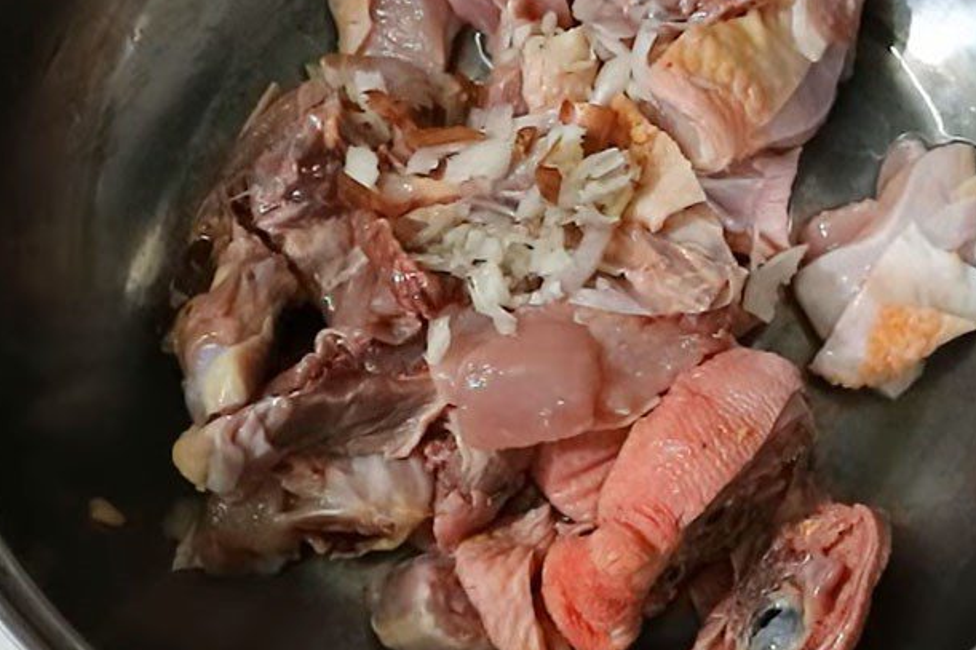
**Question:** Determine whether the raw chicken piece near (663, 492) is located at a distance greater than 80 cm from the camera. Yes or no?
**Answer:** No.

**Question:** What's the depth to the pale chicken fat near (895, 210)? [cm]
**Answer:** 59 cm.

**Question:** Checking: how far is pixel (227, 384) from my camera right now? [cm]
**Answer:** 56 cm.

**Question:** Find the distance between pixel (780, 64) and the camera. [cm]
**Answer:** 59 cm.

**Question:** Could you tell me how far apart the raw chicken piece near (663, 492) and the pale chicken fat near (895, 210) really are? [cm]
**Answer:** 11 cm.

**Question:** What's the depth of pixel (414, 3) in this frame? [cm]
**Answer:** 60 cm.

